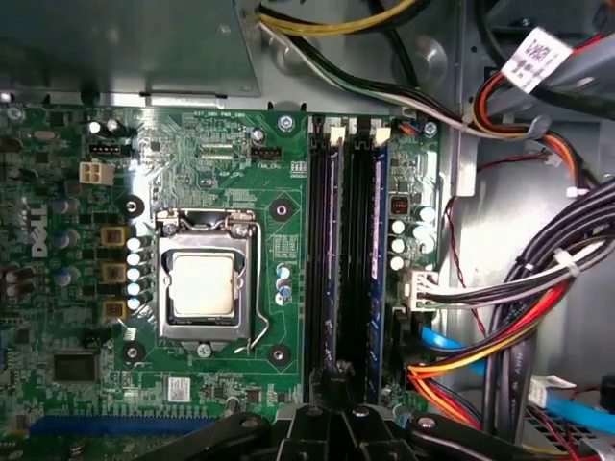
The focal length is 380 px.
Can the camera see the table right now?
no
Is the spot at column 518, row 239 nearer to the camera than the spot at column 513, row 92, or the other way round?
The spot at column 513, row 92 is closer to the camera.
Camera-to-spot at column 280, row 343 range? Roughly is fine.
It's 198 mm away.
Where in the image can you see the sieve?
I can't spot any sieve.
Where in the image do you see a green board, and how far from the camera (in mm)?
column 222, row 145, 191 mm
